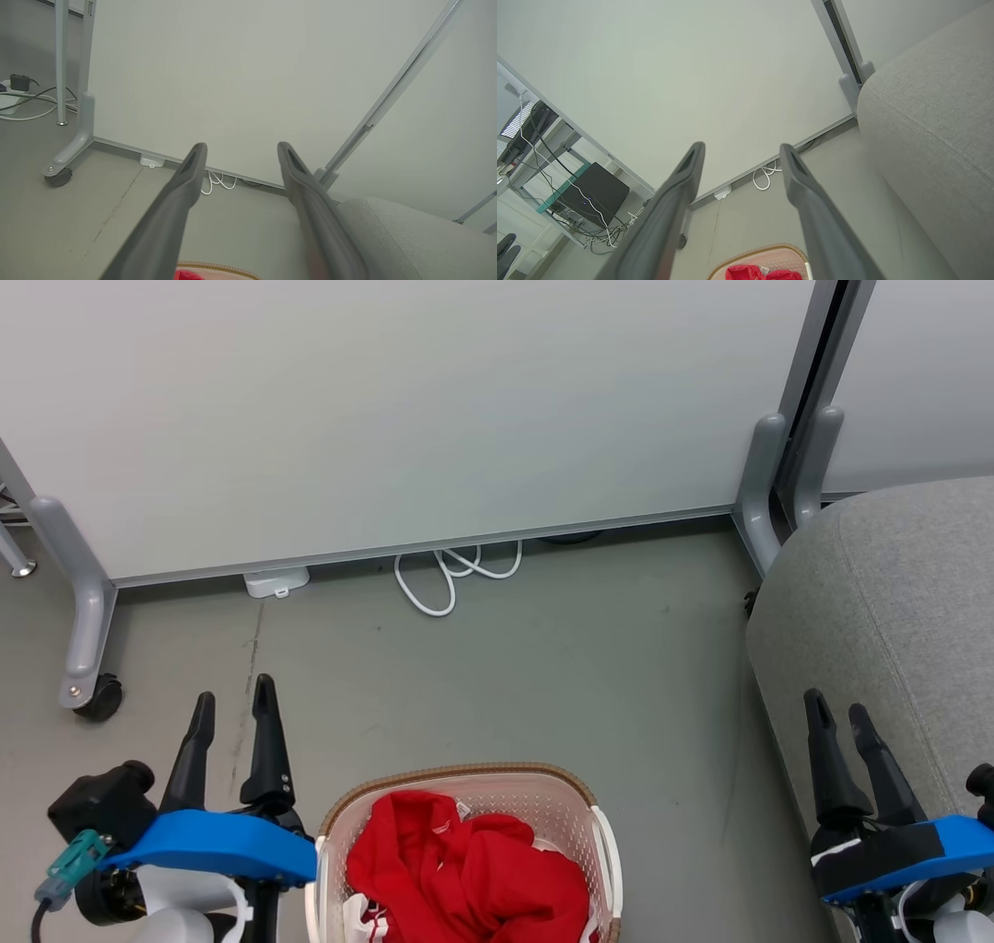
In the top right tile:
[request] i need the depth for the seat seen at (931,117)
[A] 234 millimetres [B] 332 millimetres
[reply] A
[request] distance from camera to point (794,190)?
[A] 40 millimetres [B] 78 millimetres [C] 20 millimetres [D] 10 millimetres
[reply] B
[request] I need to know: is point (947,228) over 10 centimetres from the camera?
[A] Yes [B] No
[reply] A
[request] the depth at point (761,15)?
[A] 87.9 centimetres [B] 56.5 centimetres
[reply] B
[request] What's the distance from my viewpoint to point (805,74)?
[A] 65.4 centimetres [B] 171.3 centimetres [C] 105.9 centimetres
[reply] A
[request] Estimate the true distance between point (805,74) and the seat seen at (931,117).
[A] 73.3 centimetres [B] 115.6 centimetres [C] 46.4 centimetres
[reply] C
